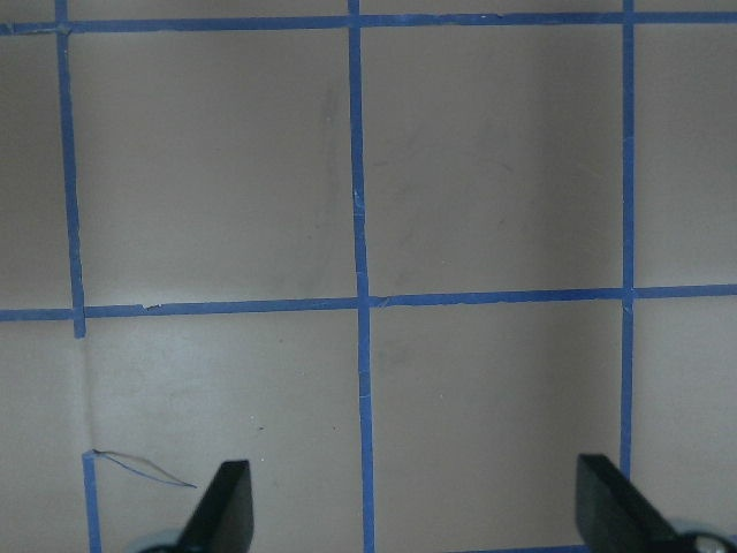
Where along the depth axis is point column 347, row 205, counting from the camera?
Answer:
about 0.461 m
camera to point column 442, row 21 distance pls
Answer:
about 0.451 m
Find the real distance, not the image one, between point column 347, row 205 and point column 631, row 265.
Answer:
about 0.257 m
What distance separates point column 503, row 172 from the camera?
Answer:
about 0.464 m
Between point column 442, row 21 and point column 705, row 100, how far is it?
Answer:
about 0.240 m
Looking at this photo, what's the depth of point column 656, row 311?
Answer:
about 0.480 m
